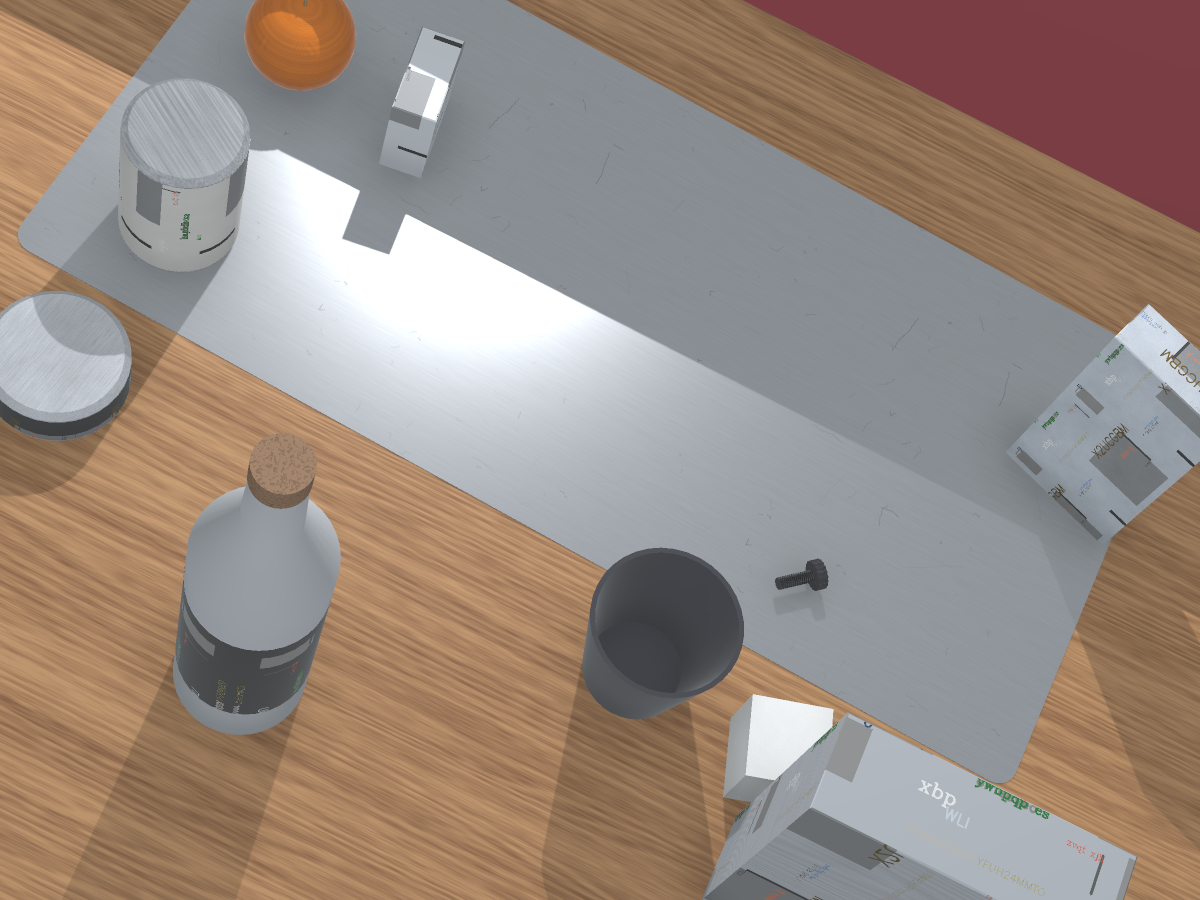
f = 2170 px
In this photo, of the can seen at (182, 174) and the point at (1103, 229), the more distant one is the point at (1103, 229).
From the lens, the bolt seen at (808, 576) is about 1.33 m away.
In camera coordinates, the box seen at (421, 102) has a depth of 1.34 m.
In camera coordinates, the cube seen at (769, 742) has a depth of 1.24 m.
The point at (767, 824) sits 1.15 m from the camera.
